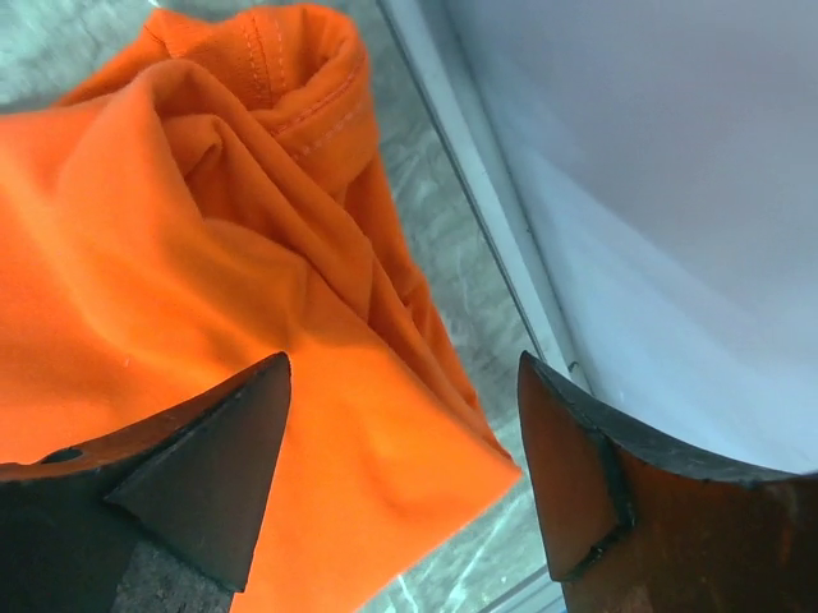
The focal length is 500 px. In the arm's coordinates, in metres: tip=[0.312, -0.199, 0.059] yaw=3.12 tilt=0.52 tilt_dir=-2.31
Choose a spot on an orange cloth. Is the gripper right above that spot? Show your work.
Orange cloth: pixel (200, 224)
Going straight down, the gripper lands at: (399, 363)
Error right in the picture ≈ -0.046 m
Error up in the picture ≈ 0.048 m
Picture right, in the arm's axes = (cos(yaw), sin(yaw)) = (cos(3.12), sin(3.12)) = (-1.000, 0.022)
Picture up, in the arm's axes = (-sin(yaw), cos(yaw)) = (-0.022, -1.000)
Move = error right × picture right + error up × picture up = -0.046 × (-1.000, 0.022) + 0.048 × (-0.022, -1.000) = (0.045, -0.049) m
New position = tip + move = (0.312, -0.199) + (0.045, -0.049) = (0.357, -0.248) m
Length of the move = √(0.045² + (-0.049)²) = 0.067 m
Lined up (within 0.02 m)? 0.067 ≥ 0.02, so no
